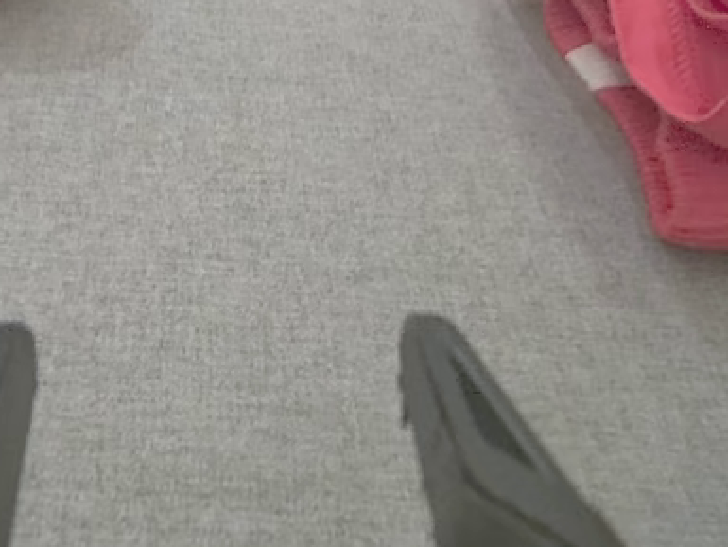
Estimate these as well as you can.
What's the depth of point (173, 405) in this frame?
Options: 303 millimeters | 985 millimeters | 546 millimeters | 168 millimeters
168 millimeters
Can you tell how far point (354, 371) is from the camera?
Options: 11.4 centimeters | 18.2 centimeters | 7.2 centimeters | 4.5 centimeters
18.2 centimeters
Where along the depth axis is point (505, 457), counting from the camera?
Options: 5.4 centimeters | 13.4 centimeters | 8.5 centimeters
8.5 centimeters
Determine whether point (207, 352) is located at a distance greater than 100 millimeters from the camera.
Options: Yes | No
Yes
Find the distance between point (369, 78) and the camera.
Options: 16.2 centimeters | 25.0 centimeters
25.0 centimeters
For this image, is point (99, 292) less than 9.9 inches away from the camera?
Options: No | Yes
Yes
